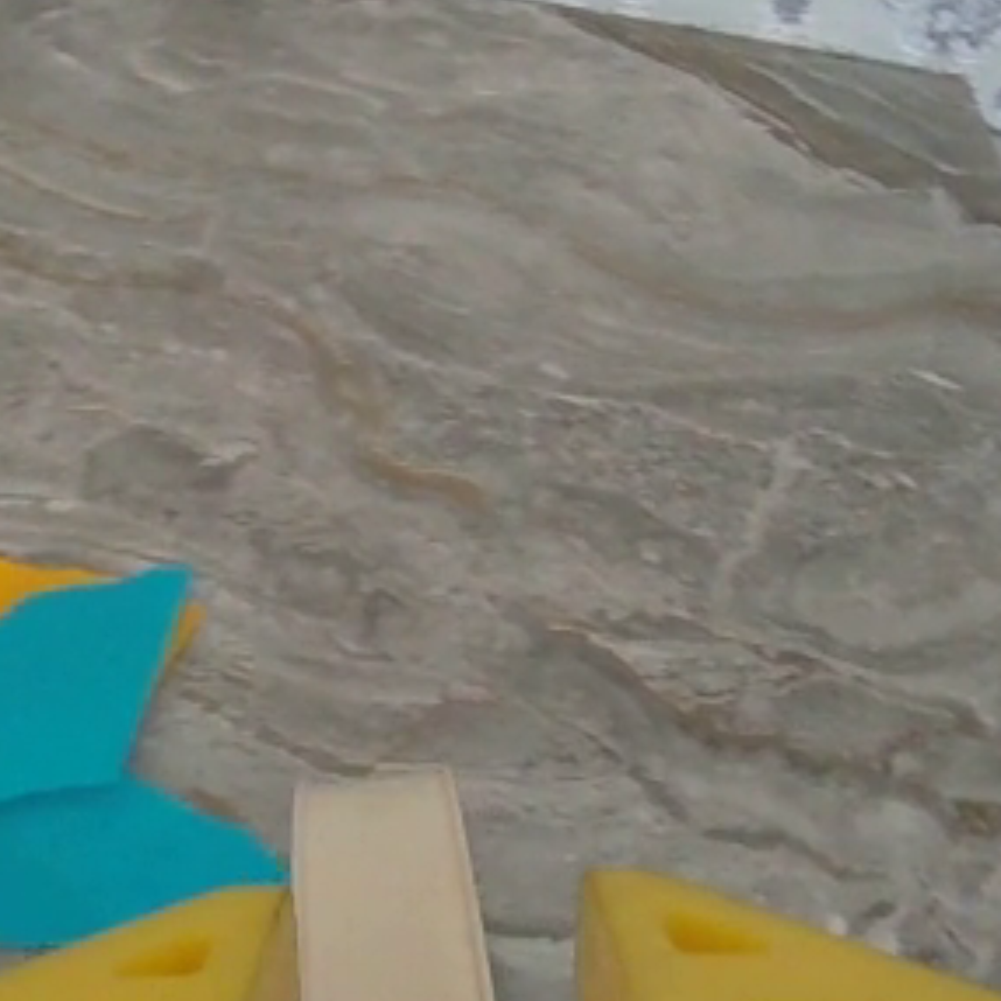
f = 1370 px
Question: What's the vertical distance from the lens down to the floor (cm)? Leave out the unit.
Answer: 24.7

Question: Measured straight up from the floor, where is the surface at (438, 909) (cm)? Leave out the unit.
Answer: 15.0

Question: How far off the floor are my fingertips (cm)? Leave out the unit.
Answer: 15.3

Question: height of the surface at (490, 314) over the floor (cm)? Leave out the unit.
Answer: 0.0

